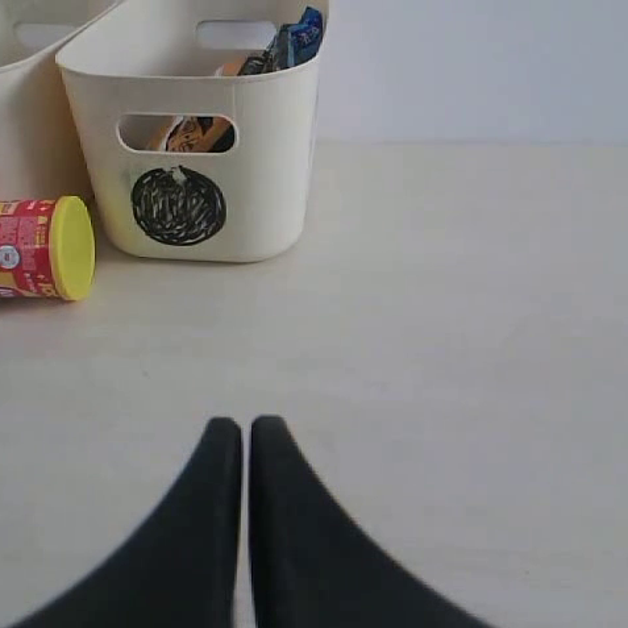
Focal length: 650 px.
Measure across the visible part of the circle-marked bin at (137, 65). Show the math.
Physical span ≈ 16.1 cm
Edges: (79, 130), (314, 130)
Apparent span = 314 - 79 = 235 px
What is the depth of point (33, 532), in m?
0.31
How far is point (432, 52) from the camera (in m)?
0.61
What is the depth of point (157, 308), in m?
0.45
